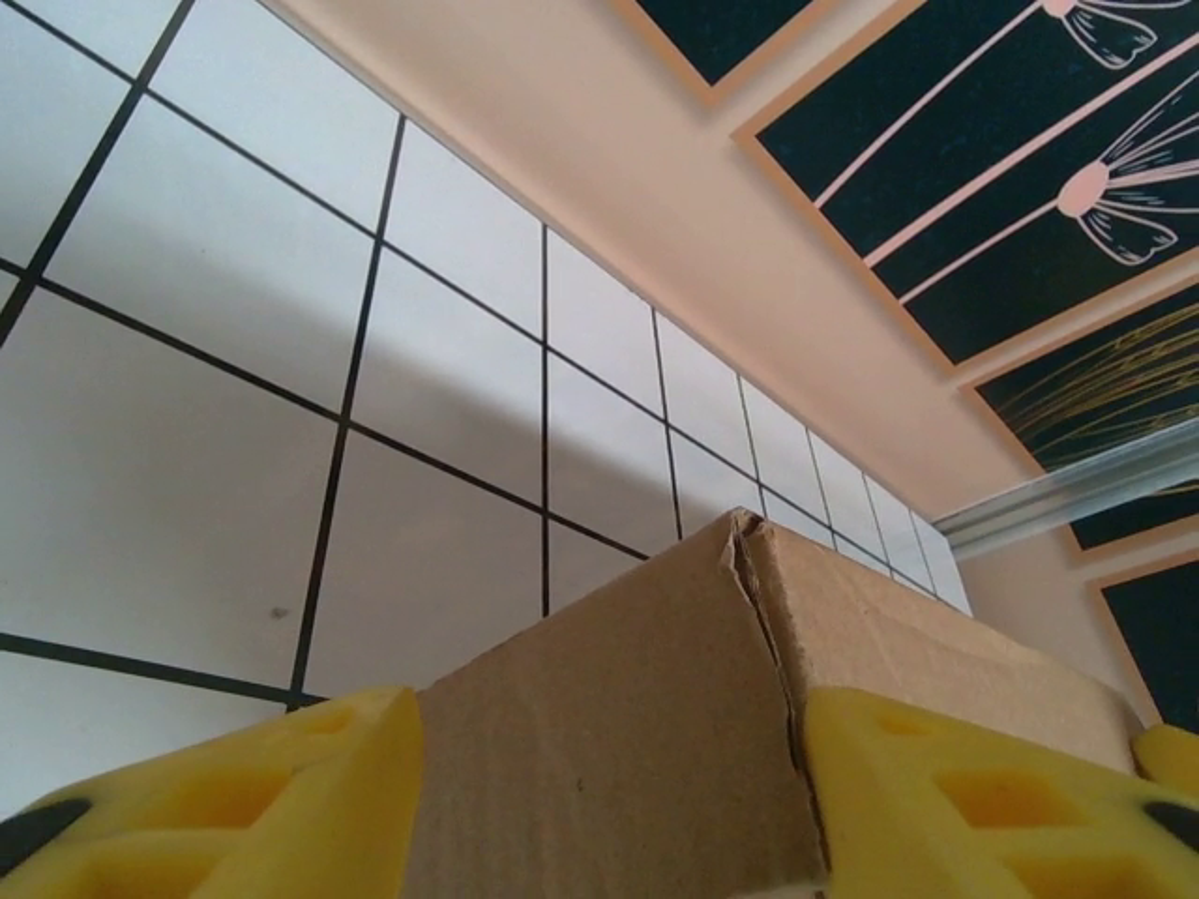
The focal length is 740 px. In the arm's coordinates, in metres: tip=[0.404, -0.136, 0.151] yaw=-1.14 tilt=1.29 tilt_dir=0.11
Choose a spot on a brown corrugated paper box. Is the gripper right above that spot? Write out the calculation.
Brown corrugated paper box: at (613, 753)
Going straight down, the gripper lands at: (150, 871)
Offset right in the image ≈ 0.018 m
Offset up in the image ≈ 0.004 m
Image right, in the arm's axes = (cos(yaw), sin(yaw)) = (cos(-1.14), sin(-1.14)) = (0.418, -0.909)
Image up, in the arm's axes = (-sin(yaw), cos(yaw)) = (0.909, 0.418)
Move = offset right · image right + offset up · image up = 0.018 · (0.418, -0.909) + 0.004 · (0.909, 0.418) = (0.011, -0.015) m
Target = tip + move = (0.404, -0.136) + (0.011, -0.015) = (0.415, -0.151) m
Length of the move = √(0.011² + (-0.015)²) = 0.019 m
Lined up (within 0.02 m)? 0.019 < 0.02, so yes
